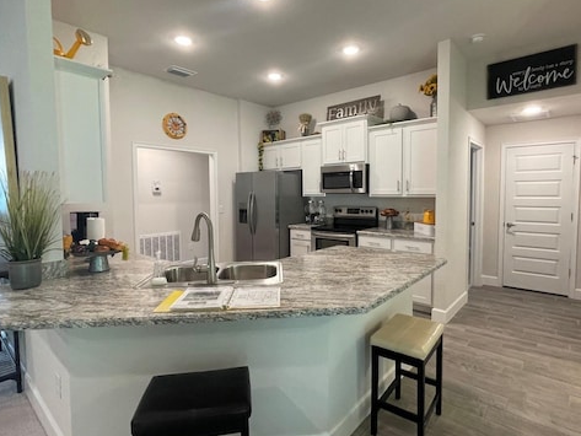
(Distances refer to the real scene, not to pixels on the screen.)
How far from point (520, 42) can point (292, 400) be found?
150 inches

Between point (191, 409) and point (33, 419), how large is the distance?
162 centimetres

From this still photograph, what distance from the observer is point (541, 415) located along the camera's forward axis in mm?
1987

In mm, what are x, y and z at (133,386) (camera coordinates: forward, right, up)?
(1611, -747, -804)

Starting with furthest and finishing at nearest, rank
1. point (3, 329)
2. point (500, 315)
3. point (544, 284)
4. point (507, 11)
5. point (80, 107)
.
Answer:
point (544, 284), point (500, 315), point (507, 11), point (80, 107), point (3, 329)

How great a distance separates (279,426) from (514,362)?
2.09 metres

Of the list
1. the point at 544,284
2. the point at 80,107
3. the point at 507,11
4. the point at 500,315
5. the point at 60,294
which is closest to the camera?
the point at 60,294

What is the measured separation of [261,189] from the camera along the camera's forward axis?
4858 millimetres

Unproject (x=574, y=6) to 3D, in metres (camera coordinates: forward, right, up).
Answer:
(2.49, 2.33, 1.73)

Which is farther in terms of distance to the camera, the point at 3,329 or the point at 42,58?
the point at 42,58

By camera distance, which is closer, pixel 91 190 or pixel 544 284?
pixel 91 190

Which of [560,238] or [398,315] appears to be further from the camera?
[560,238]

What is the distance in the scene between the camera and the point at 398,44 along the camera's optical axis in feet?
10.5

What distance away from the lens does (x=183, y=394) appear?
1.32 m

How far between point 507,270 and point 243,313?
4.59 meters

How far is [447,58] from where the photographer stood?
3.10 metres

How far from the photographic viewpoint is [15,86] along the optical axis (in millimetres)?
2039

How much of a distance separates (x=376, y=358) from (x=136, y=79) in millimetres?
4171

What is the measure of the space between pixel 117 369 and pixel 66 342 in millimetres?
266

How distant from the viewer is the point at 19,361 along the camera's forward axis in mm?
2433

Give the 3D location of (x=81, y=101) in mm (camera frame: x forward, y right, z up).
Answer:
(2055, -1288, 728)

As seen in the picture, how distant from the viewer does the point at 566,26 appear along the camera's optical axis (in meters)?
2.78

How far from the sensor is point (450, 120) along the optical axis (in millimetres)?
3199
